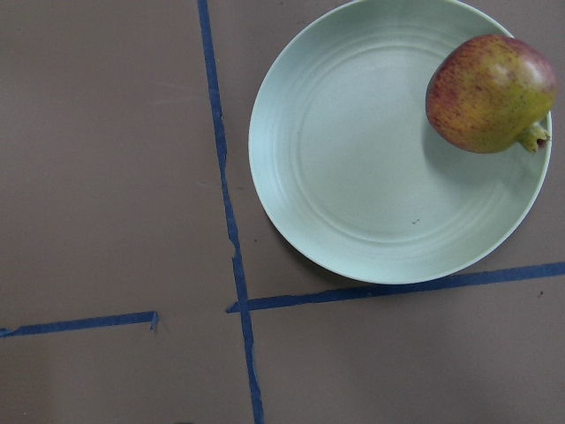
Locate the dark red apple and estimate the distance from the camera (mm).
490,93, 263 millimeters
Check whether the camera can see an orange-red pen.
no
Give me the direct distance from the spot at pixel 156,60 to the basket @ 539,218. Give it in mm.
basket not found
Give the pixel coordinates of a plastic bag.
plastic bag not visible
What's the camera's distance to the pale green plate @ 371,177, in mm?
346
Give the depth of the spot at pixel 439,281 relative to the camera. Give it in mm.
338
